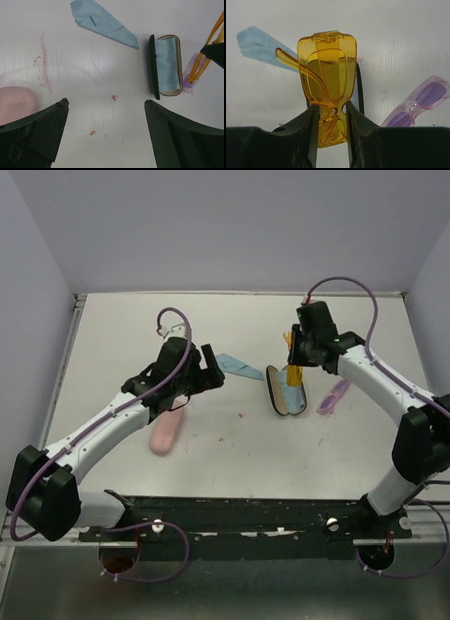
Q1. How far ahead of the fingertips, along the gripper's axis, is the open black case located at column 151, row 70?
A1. 6.0 in

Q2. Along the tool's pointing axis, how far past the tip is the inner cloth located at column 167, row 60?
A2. 8.0 in

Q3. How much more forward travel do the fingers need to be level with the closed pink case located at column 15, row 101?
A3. 1.4 in

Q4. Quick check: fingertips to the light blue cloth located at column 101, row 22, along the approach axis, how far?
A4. 8.3 in

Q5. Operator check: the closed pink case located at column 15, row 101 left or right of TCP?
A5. left

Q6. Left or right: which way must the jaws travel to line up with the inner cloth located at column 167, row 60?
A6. right

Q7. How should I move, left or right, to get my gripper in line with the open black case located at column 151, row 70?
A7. right

